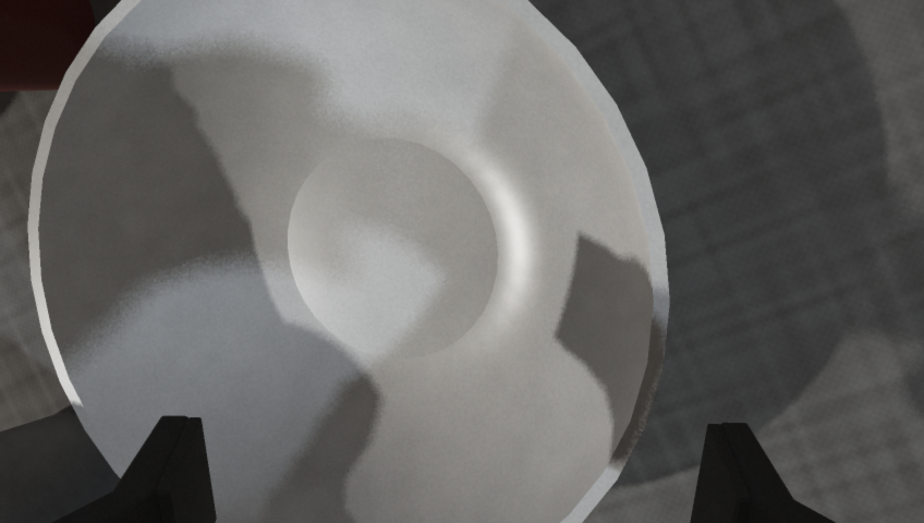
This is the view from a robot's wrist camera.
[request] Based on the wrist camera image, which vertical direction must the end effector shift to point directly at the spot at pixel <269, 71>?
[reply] up
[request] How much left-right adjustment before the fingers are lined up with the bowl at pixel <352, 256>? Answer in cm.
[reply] left 2.7 centimeters
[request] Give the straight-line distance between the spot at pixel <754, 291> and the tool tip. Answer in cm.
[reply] 8.9 centimeters
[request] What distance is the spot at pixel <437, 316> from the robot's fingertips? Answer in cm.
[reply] 7.0 centimeters
